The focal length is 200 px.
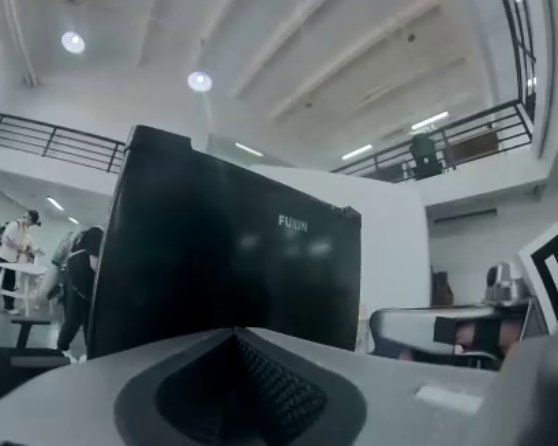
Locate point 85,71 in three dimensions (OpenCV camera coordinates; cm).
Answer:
(-431.3, -369.1, 281.5)

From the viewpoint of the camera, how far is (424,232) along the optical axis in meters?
1.96

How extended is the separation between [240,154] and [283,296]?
5.81 meters

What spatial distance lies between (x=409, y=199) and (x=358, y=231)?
85.41 inches

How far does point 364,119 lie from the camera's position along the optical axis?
18.842 feet

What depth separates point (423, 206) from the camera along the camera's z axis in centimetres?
201.7

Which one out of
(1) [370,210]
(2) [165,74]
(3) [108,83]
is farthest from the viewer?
(2) [165,74]

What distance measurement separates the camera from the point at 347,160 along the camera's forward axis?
21.779 ft

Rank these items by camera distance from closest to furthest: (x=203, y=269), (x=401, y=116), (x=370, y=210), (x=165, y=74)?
(x=203, y=269), (x=370, y=210), (x=165, y=74), (x=401, y=116)

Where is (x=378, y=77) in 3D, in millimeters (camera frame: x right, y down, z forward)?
(2641, -3595, 4485)

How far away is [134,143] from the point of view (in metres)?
0.17

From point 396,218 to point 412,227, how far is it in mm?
198

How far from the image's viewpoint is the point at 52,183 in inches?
99.03

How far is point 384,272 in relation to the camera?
217.0 cm

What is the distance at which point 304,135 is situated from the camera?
6.54 metres

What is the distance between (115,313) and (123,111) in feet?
17.86

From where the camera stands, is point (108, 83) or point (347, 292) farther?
point (108, 83)

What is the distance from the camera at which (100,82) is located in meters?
3.09

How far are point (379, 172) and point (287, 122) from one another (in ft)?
10.90

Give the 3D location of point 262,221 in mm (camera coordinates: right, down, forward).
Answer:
(-20, -2, 254)

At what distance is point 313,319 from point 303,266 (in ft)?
0.25

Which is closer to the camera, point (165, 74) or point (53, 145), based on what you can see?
point (53, 145)

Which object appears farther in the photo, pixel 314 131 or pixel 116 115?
pixel 314 131
